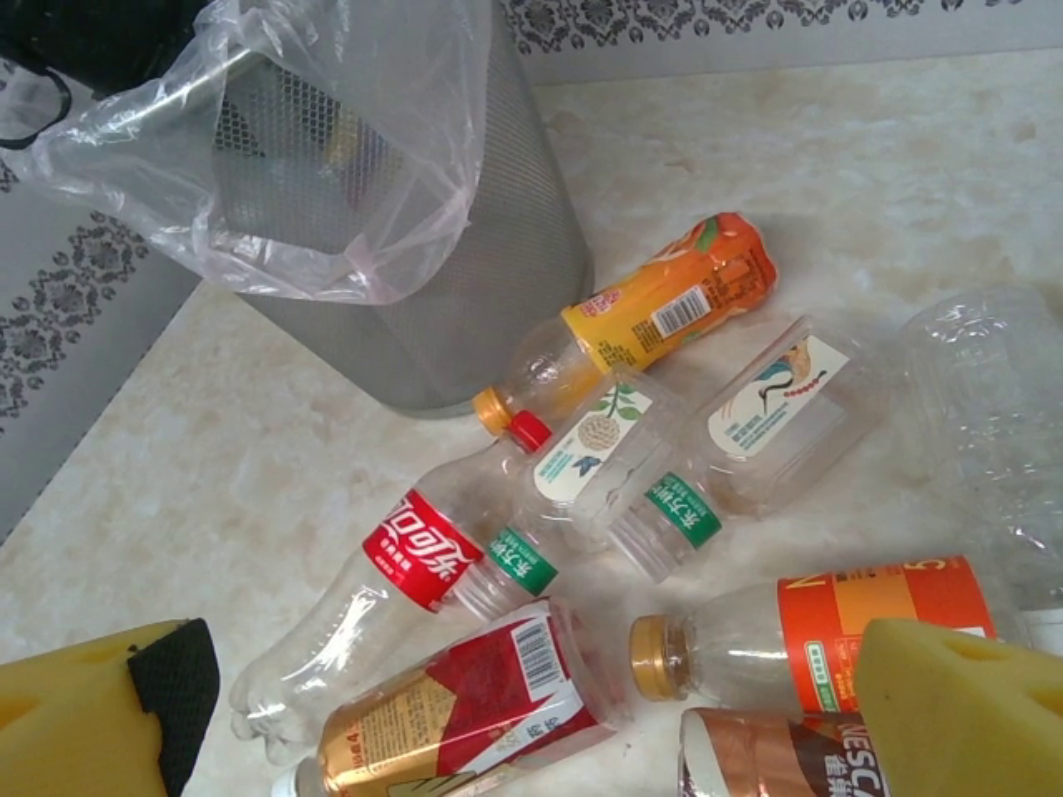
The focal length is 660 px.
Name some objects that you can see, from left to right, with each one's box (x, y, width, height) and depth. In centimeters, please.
1. gray mesh trash can: [216, 8, 377, 409], 39.3 cm
2. clear plastic bottle: [229, 412, 321, 352], 36.3 cm
3. clear plastic bottle: [272, 599, 356, 198], 29.3 cm
4. clear plastic bottle: [452, 369, 237, 250], 34.6 cm
5. clear plastic bottle: [473, 213, 304, 222], 38.6 cm
6. orange label bottle: [561, 213, 216, 159], 38.6 cm
7. clear plastic bottle: [610, 315, 280, 266], 31.9 cm
8. clear plastic bottle: [629, 556, 401, 156], 27.1 cm
9. orange label bottle: [777, 556, 220, 156], 26.8 cm
10. clear plastic bottle: [900, 286, 163, 323], 31.5 cm

